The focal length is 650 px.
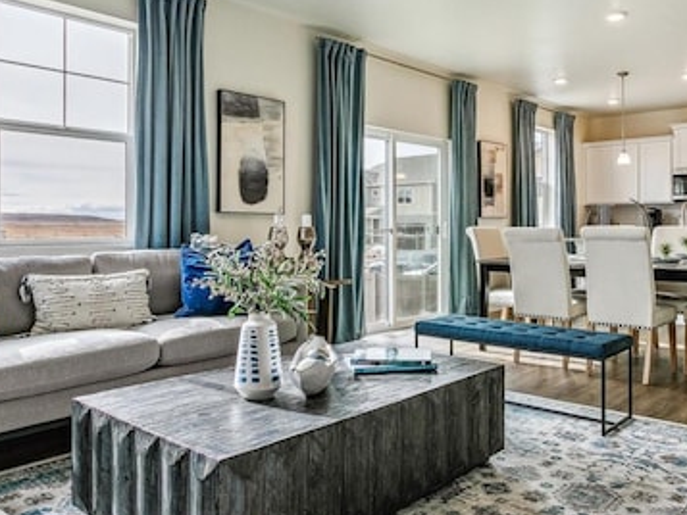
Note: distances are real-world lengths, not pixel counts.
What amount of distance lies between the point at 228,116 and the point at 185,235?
92cm

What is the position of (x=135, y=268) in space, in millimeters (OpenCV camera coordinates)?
(-1202, 59, 3874)

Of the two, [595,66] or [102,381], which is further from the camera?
[595,66]

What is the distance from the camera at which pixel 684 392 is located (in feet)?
12.4

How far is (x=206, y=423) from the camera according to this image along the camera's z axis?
2.04 metres

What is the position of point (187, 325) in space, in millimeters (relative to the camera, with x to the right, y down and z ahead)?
(-823, 363, 3534)

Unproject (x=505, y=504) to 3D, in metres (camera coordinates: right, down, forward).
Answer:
(0.59, 0.90, 2.34)

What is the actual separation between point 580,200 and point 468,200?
304 cm

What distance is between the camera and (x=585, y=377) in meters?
4.20

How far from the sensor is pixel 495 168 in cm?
723

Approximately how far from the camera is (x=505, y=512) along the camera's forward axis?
2.28 metres

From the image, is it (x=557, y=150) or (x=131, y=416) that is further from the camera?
(x=557, y=150)

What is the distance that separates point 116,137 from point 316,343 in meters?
2.55

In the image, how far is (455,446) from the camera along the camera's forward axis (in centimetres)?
252

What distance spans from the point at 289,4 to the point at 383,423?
350 cm

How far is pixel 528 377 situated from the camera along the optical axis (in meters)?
4.24

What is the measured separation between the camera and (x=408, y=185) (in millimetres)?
6408

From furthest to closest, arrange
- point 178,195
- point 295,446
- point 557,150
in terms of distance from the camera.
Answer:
point 557,150, point 178,195, point 295,446

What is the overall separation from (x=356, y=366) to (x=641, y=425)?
1593 mm

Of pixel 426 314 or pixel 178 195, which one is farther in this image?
pixel 426 314

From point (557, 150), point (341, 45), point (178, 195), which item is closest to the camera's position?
point (178, 195)

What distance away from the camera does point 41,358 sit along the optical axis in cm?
284

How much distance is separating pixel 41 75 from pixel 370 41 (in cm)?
274
